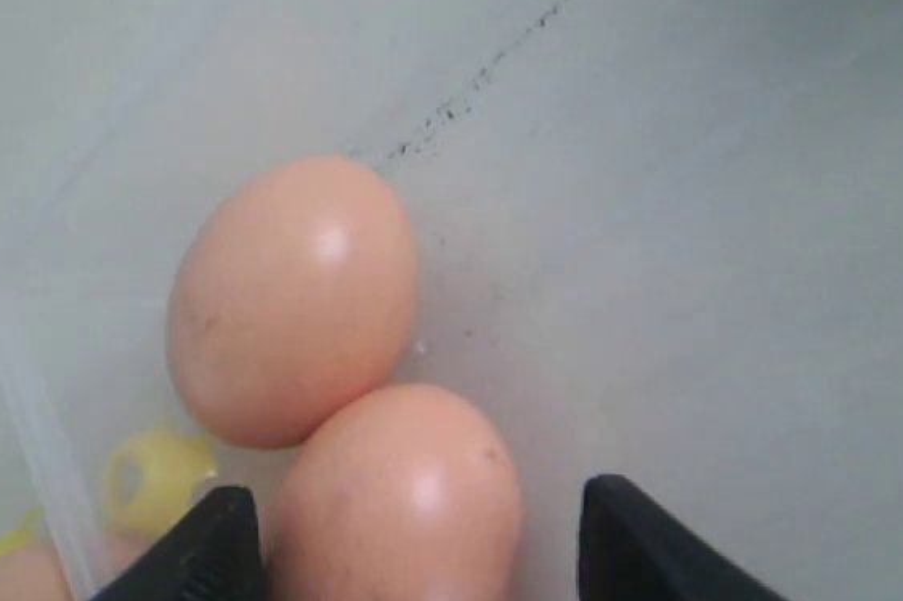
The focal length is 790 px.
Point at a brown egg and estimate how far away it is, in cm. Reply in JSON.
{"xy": [291, 306], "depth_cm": 12.6}
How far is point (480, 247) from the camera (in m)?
0.155
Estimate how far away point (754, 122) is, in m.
0.129
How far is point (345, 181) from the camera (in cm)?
13.4
